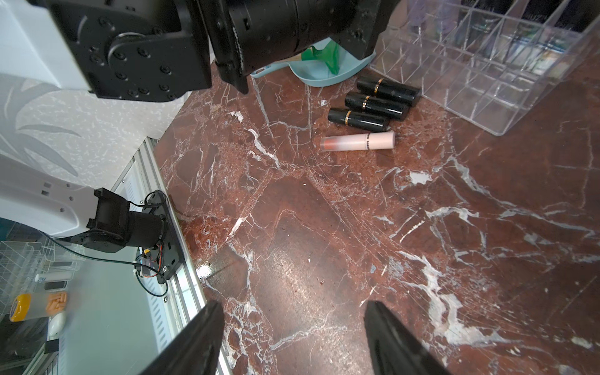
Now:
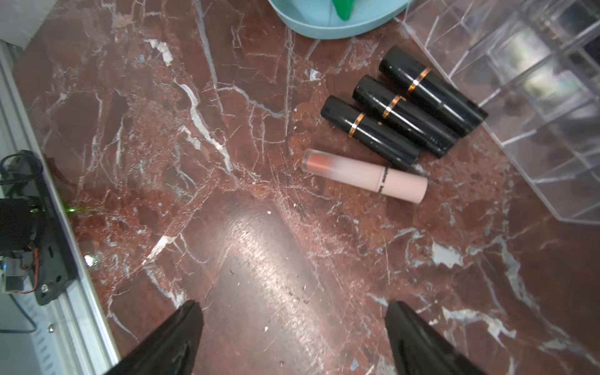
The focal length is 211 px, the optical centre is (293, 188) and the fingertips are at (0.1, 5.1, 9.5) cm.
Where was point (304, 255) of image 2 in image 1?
[329, 203]
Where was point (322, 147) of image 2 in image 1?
[332, 138]
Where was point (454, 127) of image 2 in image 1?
[404, 102]
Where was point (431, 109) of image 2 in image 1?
[389, 96]
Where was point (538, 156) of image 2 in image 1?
[459, 101]
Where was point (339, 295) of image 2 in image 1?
[355, 223]
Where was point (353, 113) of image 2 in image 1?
[346, 112]
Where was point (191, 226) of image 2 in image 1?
[256, 207]
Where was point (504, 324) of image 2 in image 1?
[469, 210]
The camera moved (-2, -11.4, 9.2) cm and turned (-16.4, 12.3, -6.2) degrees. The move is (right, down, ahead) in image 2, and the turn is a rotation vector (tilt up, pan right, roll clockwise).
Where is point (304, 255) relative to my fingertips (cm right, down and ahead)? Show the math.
Same point in image 1: (329, 203)
Lens distortion: small
Corrected for the turn = (329, 203) rotated by (16.4, -12.3, 6.2) degrees = (285, 143)
Disparity in y = 143 - 255 = -112 px
Pixels from centre = 143 - 188 = -45 px
Depth = (focal length * move down - pixels from centre * move ahead) / disparity = (211 * (-11.4) - (-45) * 9.2) / (-112) = (-2405.4 - (-414)) / (-112) = -1991.4 / (-112) = 17.8 cm
Right of the camera: about 1.0 cm
Down from the camera: about 5.2 cm
Offset = (right, down, depth) - fingertips = (1.0, 5.2, 17.8) - (0.1, 5.1, 9.5) = (0.9, 0.1, 8.3) cm
Would the fingertips close on that exact spot? no
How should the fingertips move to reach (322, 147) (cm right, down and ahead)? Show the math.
Same point in image 1: (332, 138)
Lens distortion: small
Corrected for the turn = (332, 138) rotated by (16.4, -12.3, 6.2) degrees = (297, 72)
Disparity in y = 72 - 147 = -75 px
Pixels from centre = 72 - 188 = -116 px
Depth = (focal length * move down - pixels from centre * move ahead) / disparity = (211 * (-11.4) - (-116) * 9.2) / (-75) = (-2405.4 - (-1067.2)) / (-75) = -1338.2 / (-75) = 17.8 cm
Right of the camera: about 2.5 cm
Down from the camera: about -3.3 cm
Offset = (right, down, depth) - fingertips = (2.5, -3.3, 17.8) - (0.1, 5.1, 9.5) = (2.4, -8.4, 8.3) cm
Would the fingertips close on that exact spot? no
